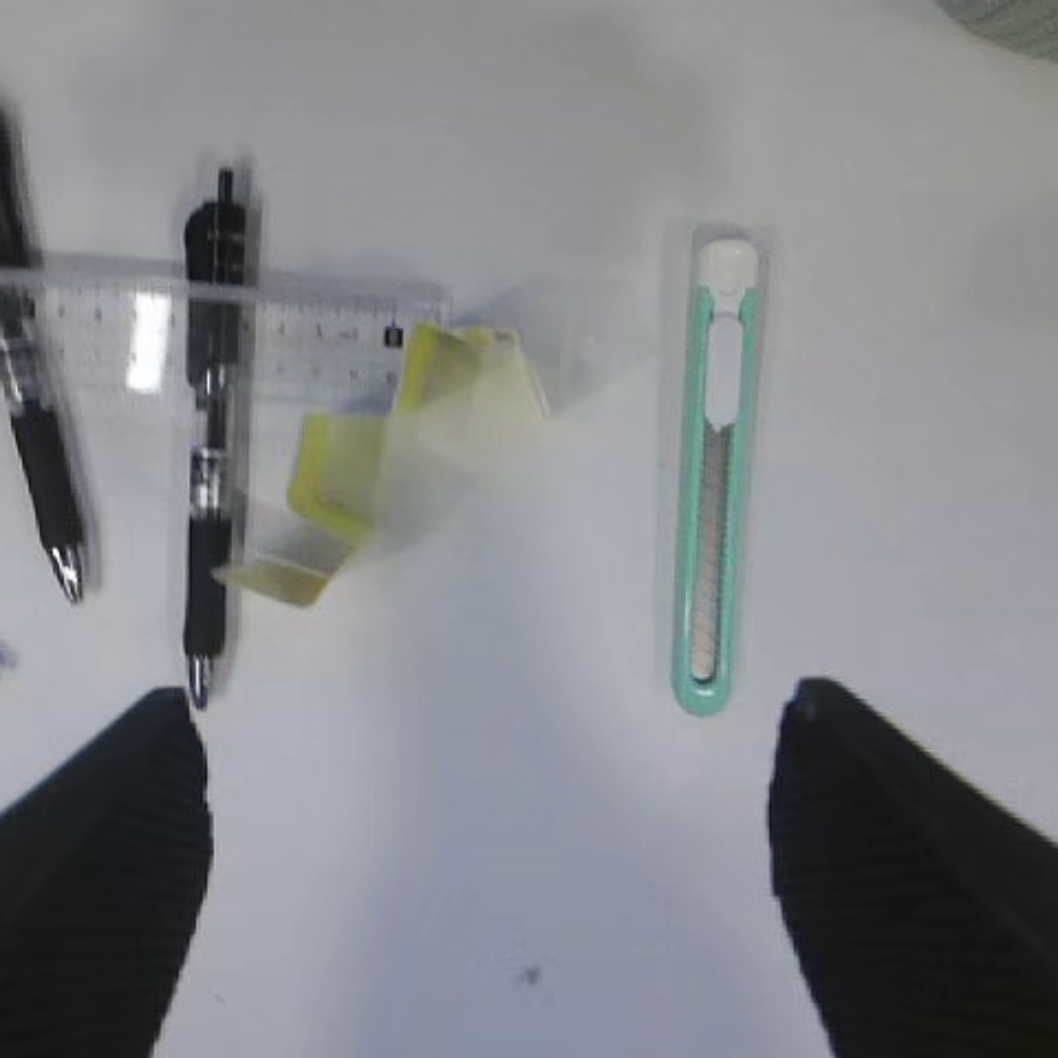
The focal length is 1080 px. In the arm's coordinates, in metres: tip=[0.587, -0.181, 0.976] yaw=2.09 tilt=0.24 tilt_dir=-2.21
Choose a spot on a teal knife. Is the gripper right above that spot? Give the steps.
Teal knife: at (719, 474)
Going straight down, the gripper lands at: (535, 448)
Error right in the image ~ 0.050 m
Error up in the image ~ -0.005 m
Image right, in the arm's axes = (cos(yaw), sin(yaw)) = (cos(2.09), sin(2.09)) = (-0.496, 0.868)
Image up, in the arm's axes = (-sin(yaw), cos(yaw)) = (-0.868, -0.496)
Move = error right * image right + error up * image up = 0.050 * (-0.496, 0.868) + (-0.005) * (-0.868, -0.496) = (-0.020, 0.046) m
Target = tip + move = (0.587, -0.181) + (-0.020, 0.046) = (0.567, -0.135) m
Length of the move = sqrt((-0.020)**2 + 0.046**2) = 0.050 m
Lined up (within 0.02 m)? 0.050 >= 0.02, so no
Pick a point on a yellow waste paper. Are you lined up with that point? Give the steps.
Yellow waste paper: at (380, 450)
Going straight down, the gripper lands at: (535, 448)
Error right in the image ~ -0.044 m
Error up in the image ~ -0.001 m
Image right, in the arm's axes = (cos(yaw), sin(yaw)) = (cos(2.09), sin(2.09)) = (-0.496, 0.868)
Image up, in the arm's axes = (-sin(yaw), cos(yaw)) = (-0.868, -0.496)
Move = error right * image right + error up * image up = -0.044 * (-0.496, 0.868) + (-0.001) * (-0.868, -0.496) = (0.023, -0.038) m
Target = tip + move = (0.587, -0.181) + (0.023, -0.038) = (0.610, -0.219) m
Length of the move = sqrt(0.023**2 + (-0.038)**2) = 0.044 m
Lined up (within 0.02 m)? 0.044 >= 0.02, so no
